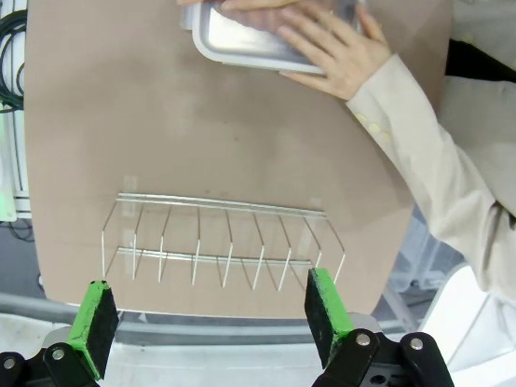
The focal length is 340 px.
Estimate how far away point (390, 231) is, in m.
0.510
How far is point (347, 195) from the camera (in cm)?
47.9
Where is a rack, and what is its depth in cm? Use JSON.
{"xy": [237, 240], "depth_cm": 49.7}
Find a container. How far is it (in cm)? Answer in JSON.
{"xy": [227, 41], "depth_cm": 38.4}
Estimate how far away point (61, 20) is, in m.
0.356
